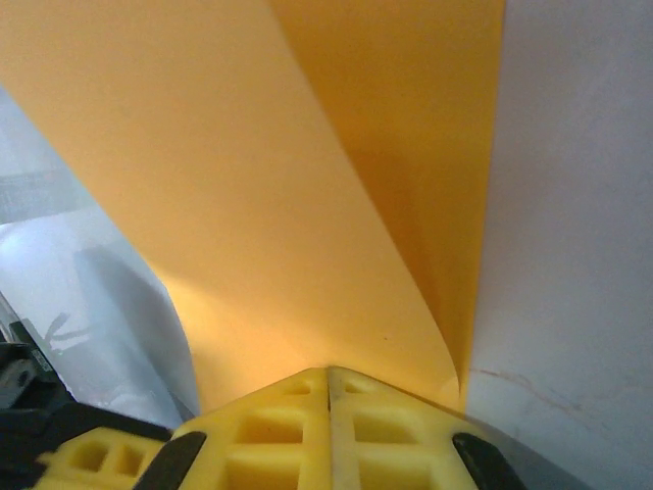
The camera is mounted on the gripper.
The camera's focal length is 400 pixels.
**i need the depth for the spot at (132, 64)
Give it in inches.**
3.5 inches

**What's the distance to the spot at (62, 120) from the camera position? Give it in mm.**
119 millimetres

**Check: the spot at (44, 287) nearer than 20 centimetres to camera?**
no

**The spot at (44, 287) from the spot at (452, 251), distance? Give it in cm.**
35.2 centimetres

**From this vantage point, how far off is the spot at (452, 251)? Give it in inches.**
2.4 inches

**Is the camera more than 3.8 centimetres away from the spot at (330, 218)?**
yes

